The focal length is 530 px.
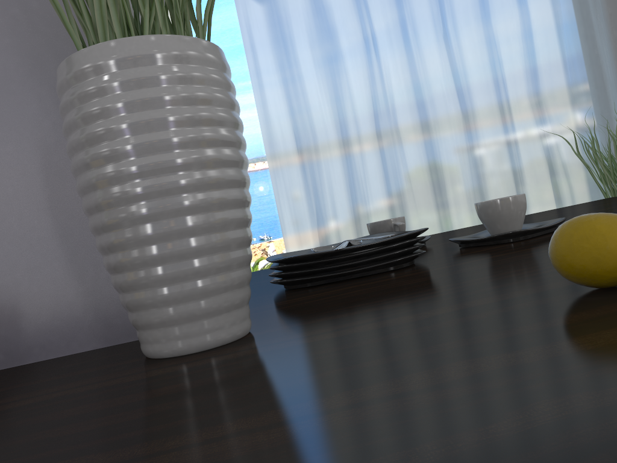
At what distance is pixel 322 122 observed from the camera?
11.7ft

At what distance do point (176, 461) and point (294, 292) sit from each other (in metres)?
0.51

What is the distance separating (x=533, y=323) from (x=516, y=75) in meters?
3.79

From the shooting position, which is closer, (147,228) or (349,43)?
(147,228)

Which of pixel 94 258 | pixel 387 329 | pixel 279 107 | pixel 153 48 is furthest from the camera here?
pixel 279 107

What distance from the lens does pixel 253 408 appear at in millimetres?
255

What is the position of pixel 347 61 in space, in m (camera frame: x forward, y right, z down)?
(3.61, 0.27, -1.15)

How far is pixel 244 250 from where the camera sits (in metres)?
0.45

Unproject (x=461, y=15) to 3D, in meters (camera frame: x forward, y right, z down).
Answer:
(3.67, 1.05, -1.48)

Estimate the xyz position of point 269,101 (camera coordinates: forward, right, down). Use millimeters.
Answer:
(3553, -262, -863)

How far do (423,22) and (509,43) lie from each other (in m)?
0.62

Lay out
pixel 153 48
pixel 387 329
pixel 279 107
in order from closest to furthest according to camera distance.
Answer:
pixel 387 329 < pixel 153 48 < pixel 279 107

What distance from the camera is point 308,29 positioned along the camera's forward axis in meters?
3.54

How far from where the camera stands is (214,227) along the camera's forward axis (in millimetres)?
418

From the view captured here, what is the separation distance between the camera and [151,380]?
1.17 feet

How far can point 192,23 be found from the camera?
47 centimetres

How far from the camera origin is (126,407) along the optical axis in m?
0.30

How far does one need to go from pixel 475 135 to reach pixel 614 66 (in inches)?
45.4

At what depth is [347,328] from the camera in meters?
0.40

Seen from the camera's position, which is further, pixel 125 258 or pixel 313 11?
pixel 313 11

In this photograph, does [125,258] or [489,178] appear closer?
[125,258]

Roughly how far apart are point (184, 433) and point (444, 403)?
0.11 metres

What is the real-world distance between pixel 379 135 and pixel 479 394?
345 centimetres
